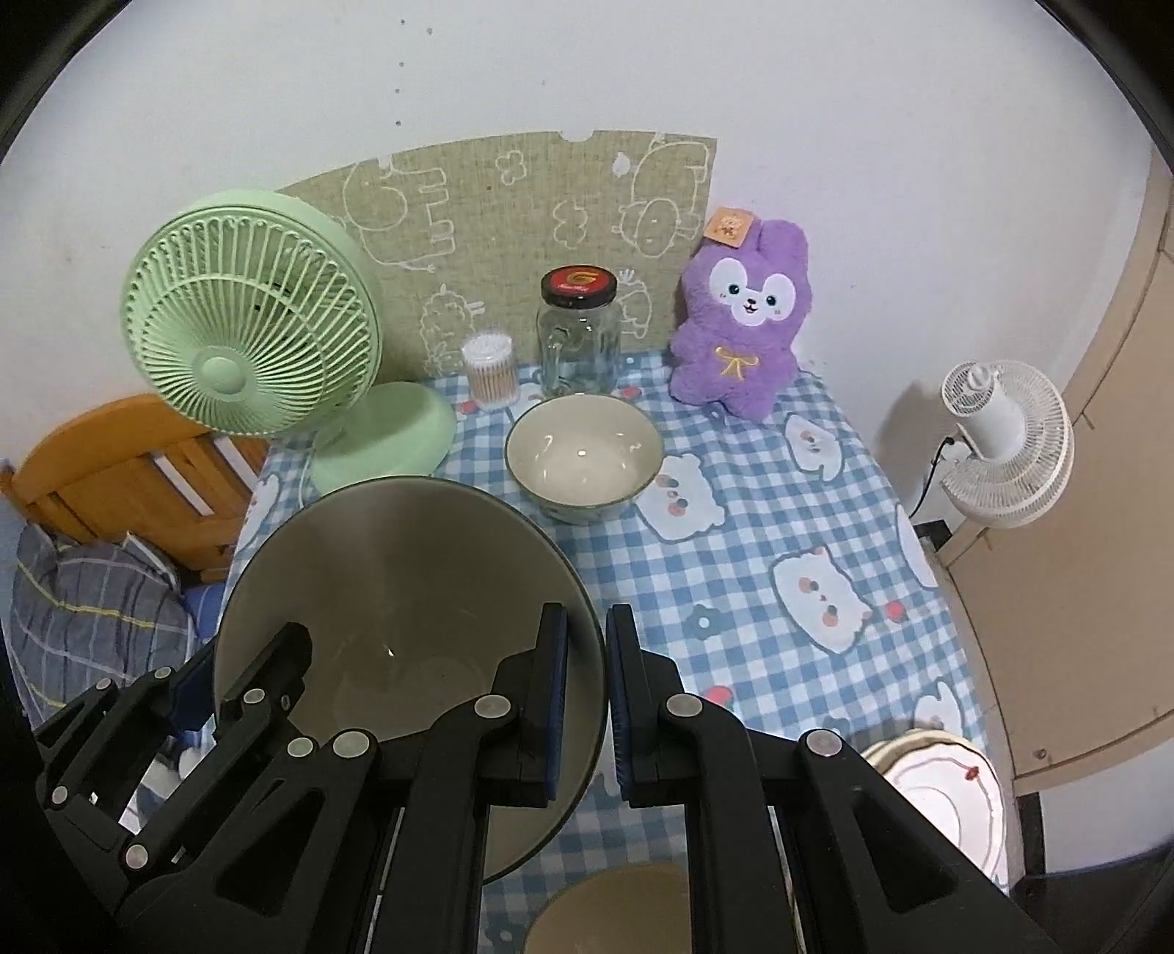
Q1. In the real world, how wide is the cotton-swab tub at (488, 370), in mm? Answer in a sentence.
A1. Width-wise, the cotton-swab tub at (488, 370) comes in at 53 millimetres.

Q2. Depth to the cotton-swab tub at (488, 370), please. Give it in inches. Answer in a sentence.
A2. The camera is separated from the cotton-swab tub at (488, 370) by 17.3 inches.

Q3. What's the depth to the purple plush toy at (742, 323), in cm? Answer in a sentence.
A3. The purple plush toy at (742, 323) appears at a camera distance of 40.4 centimetres.

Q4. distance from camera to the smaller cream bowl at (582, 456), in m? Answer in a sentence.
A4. The smaller cream bowl at (582, 456) has a depth from the camera of 0.404 metres.

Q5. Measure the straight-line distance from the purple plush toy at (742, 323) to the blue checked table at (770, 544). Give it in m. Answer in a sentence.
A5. The 3D distance between the purple plush toy at (742, 323) and the blue checked table at (770, 544) comes to 0.217 metres.

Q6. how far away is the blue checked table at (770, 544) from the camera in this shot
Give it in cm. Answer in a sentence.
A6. Measured from the camera, the blue checked table at (770, 544) is 38.1 centimetres away.

